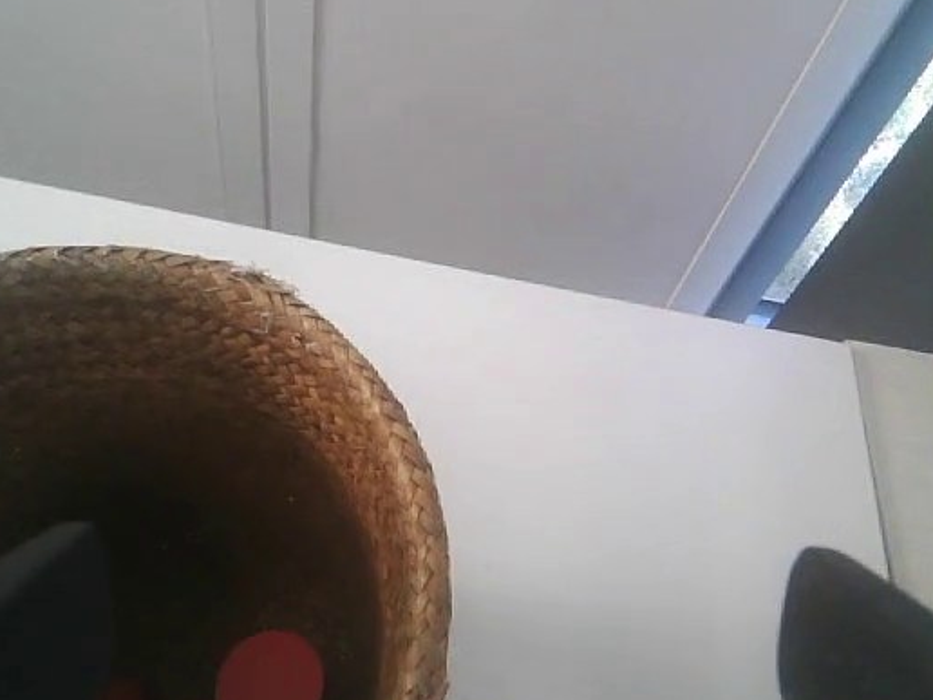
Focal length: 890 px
[INFO] the basket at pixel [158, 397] along-axis offset from fingertips: 263 millimeters.
[INFO] lateral correction for the basket: Left.
